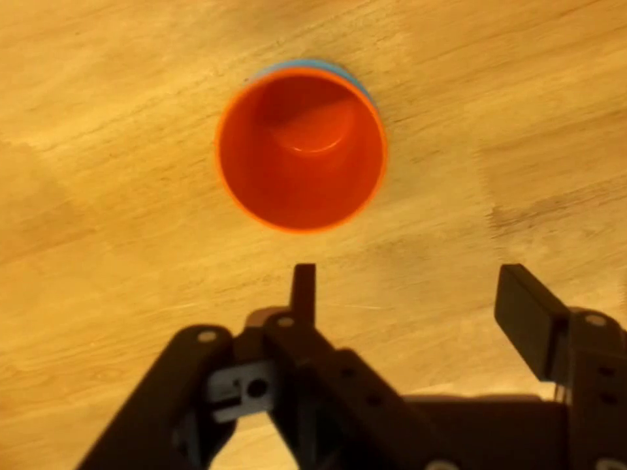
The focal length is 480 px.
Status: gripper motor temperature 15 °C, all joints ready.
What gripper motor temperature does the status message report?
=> 15 °C
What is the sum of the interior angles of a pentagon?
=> The interior angles of a pentagon add up to 540 degrees.
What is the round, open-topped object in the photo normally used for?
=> It is normally used for holding drinks.
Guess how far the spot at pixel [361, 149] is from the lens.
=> Measured from the camera, the spot at pixel [361, 149] is 10.5 in away.
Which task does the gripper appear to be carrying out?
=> Reaching for a cup
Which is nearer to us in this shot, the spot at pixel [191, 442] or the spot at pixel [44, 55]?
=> In the comparison between the spot at pixel [191, 442] and the spot at pixel [44, 55], the closer to the camera is the spot at pixel [191, 442].
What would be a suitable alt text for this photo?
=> A robot gripper hovers above a wooden surface near a round, open container.
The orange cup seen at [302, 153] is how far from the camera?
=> The estimated depth of the orange cup seen at [302, 153] from the camera is 12.1 in.
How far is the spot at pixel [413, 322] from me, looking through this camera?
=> The spot at pixel [413, 322] has a depth from the camera of 15.1 in.
